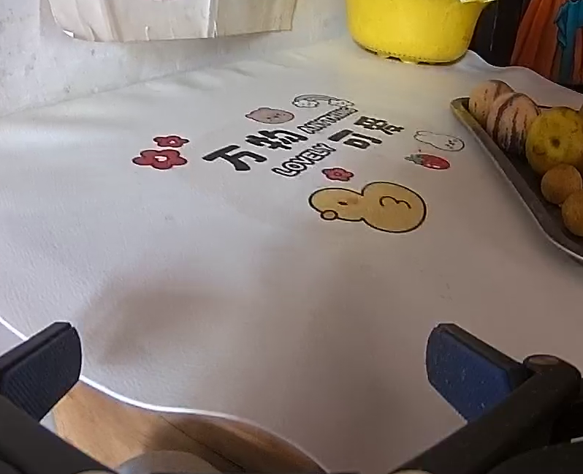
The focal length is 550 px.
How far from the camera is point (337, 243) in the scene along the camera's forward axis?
24.8 cm

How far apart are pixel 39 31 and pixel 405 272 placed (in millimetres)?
301

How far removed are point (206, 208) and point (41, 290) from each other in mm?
98

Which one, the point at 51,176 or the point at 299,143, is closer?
the point at 51,176

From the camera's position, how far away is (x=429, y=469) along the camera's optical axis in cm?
6.5

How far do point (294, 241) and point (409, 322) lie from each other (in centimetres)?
6.8

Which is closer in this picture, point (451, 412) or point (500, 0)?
point (451, 412)

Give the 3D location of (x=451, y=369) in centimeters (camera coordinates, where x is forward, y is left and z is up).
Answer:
(12.1, -3.8, -3.1)

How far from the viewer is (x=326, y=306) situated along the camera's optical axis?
0.677 ft

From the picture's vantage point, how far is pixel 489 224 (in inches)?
11.24

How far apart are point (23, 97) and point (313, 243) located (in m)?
0.253

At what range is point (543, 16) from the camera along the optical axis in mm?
1014

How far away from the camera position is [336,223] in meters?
0.266

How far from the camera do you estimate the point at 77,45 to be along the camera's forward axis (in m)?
0.375

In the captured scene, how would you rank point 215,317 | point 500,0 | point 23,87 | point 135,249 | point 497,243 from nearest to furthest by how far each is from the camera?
point 215,317, point 135,249, point 497,243, point 23,87, point 500,0

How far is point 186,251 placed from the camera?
0.228 metres

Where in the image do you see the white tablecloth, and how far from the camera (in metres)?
[115,244], 0.224 metres

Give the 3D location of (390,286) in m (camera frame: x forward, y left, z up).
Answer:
(0.224, -0.041, -0.021)
